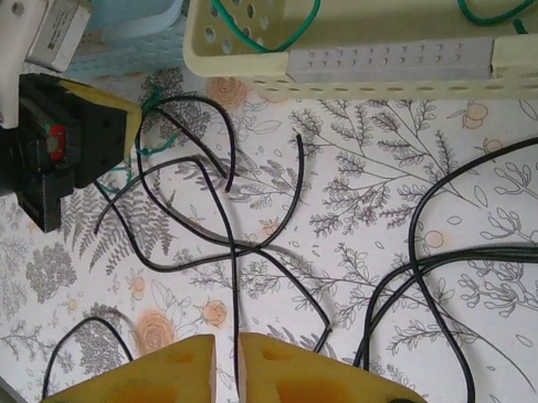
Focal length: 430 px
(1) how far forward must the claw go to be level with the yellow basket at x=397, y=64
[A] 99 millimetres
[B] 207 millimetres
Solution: A
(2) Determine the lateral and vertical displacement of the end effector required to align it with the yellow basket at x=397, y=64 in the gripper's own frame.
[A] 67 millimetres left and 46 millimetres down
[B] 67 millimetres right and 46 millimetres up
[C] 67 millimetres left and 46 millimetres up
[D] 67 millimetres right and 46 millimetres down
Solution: B
